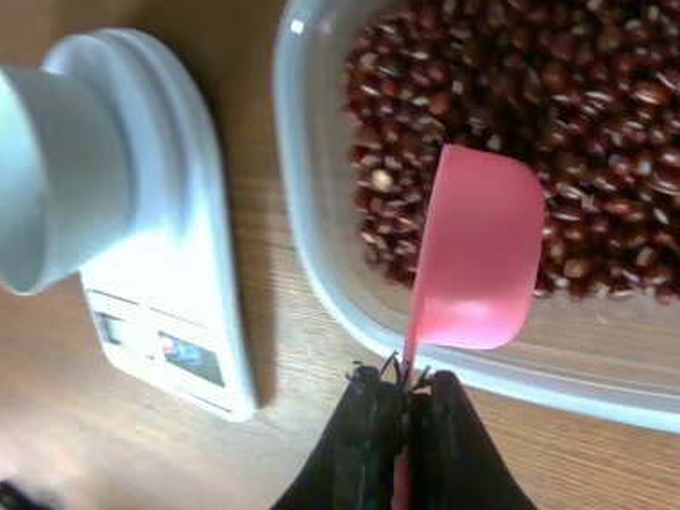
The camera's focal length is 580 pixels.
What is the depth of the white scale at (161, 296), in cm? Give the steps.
True size ~ 22.1 cm
Edge pixels: (117, 29), (183, 397)
Size in pixels = sqrt((183 - 117)**2 + (397 - 29)**2) = 374 px
Depth = focal length * true size / size in pixels = 580 * 22.1 / 374 = 34.3 cm
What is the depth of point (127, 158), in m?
0.296
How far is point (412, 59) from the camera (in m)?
0.168
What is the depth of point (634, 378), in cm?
13.1
